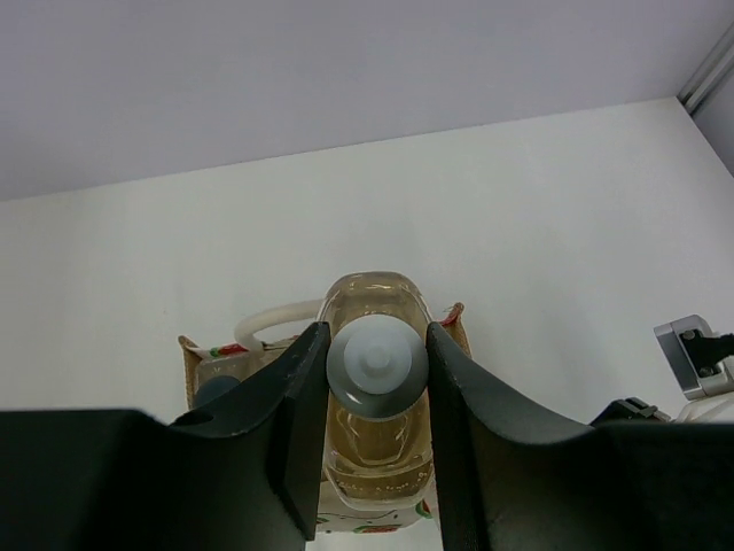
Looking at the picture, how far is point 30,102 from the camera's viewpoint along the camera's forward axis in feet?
1.528

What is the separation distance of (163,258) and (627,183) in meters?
0.611

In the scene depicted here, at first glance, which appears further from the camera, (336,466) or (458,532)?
(336,466)

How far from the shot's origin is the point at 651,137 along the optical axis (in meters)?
0.638

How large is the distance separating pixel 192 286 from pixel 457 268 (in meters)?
0.315

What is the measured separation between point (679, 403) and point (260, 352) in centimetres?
43.4

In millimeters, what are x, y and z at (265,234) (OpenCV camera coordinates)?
(-134, -52, 558)

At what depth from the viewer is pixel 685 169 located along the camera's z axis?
24.06 inches

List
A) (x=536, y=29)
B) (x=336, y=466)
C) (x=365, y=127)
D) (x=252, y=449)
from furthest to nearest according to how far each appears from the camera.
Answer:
1. (x=365, y=127)
2. (x=536, y=29)
3. (x=336, y=466)
4. (x=252, y=449)

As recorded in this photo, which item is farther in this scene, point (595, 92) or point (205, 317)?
point (595, 92)

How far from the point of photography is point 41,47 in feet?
1.376

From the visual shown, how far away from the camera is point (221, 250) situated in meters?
0.548

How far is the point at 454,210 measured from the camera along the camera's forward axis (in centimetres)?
57.6

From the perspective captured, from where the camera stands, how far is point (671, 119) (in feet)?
2.145

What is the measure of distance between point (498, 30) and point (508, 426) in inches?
21.57

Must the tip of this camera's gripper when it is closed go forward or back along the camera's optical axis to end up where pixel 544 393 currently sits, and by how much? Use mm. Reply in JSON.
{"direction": "forward", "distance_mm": 322}

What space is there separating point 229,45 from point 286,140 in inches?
5.95

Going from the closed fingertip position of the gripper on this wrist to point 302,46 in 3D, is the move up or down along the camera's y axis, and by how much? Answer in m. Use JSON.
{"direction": "up", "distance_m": 0.264}

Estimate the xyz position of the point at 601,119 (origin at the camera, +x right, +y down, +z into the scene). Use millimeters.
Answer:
(336, -230, 653)

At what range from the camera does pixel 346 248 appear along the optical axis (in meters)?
0.549

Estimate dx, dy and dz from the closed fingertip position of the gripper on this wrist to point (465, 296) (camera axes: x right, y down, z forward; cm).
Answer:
(10.6, 0.5, 37.2)

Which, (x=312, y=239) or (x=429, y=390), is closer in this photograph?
(x=429, y=390)

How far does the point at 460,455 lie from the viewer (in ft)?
0.262

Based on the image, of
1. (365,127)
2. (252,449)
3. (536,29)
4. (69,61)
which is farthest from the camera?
(365,127)

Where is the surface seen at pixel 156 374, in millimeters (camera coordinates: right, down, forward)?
(-233, 106, 479)

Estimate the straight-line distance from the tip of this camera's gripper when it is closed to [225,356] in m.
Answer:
0.212
